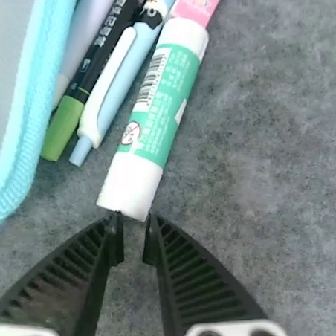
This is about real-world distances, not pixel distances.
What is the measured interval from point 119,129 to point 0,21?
64 millimetres

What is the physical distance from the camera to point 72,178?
133mm

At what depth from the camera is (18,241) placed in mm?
125

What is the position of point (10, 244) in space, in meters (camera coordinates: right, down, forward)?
(-0.059, 0.029, 0.124)

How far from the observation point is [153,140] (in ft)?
0.427

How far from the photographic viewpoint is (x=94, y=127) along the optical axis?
131mm

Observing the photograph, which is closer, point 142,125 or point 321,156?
point 142,125

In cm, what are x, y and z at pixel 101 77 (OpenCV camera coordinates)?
(-2.7, -3.6, 13.3)

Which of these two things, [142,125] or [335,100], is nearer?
[142,125]

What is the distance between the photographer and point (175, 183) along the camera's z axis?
0.465ft

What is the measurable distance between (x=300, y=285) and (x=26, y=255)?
0.116 meters

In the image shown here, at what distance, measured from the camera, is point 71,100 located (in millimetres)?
130

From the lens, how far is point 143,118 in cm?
13.1

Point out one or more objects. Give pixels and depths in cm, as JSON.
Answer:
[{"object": "glue stick", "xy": [155, 118], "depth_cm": 13.1}]

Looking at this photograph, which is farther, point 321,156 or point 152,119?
point 321,156

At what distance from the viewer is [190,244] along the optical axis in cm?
11.1

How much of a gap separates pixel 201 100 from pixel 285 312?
0.098m

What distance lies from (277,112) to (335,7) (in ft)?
0.230
